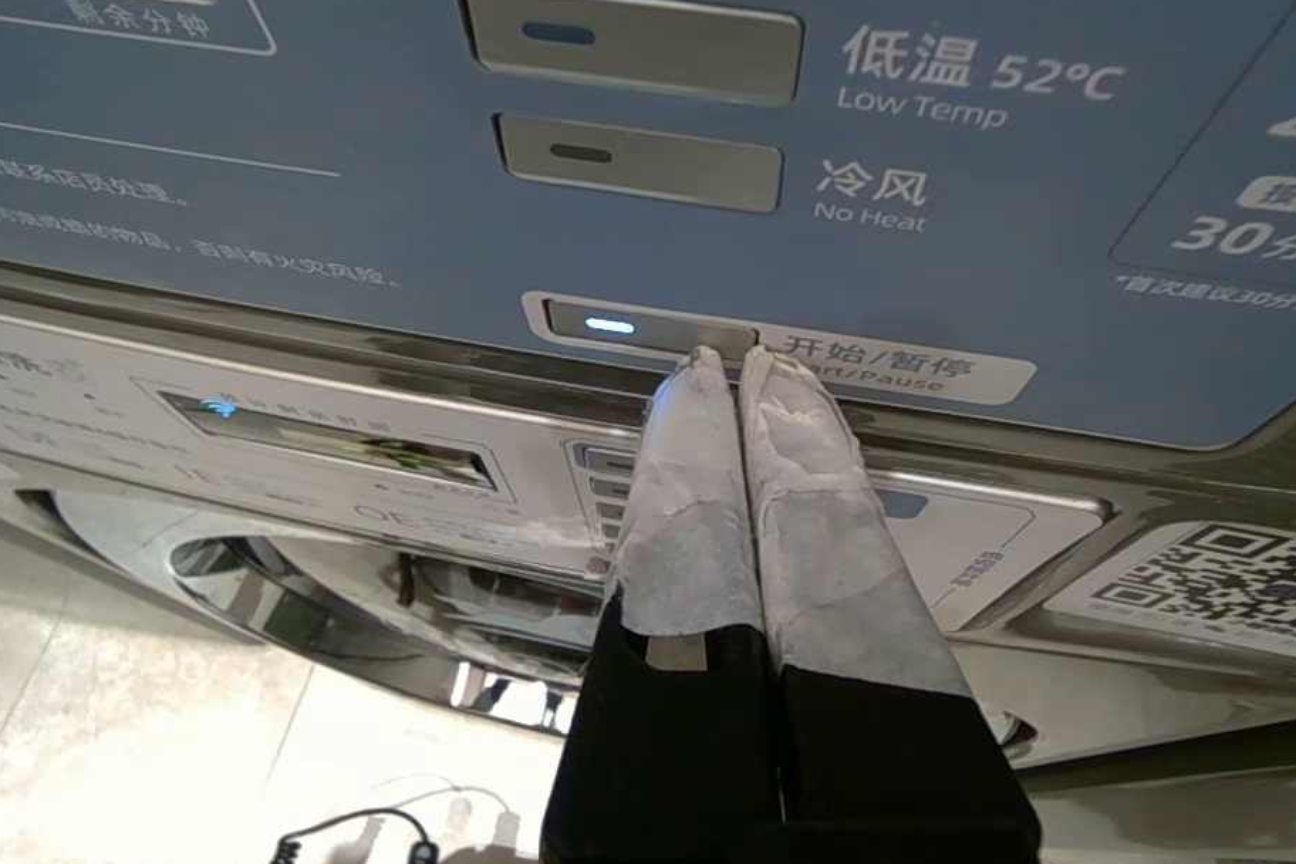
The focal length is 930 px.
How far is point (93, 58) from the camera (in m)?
0.09
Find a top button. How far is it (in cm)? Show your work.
Pixel: (554, 33)
Edge pixels: (469, 22), (798, 62)
Apparent size = √((798 − 469)² + (62 − 22)²) = 331 px
Actual size ≈ 2.7 cm
Distance from the camera = focal length × actual size ÷ apparent size = 930 × 2.7 ÷ 331 = 7.6 cm
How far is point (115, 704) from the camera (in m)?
1.17
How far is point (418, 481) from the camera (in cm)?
20.4
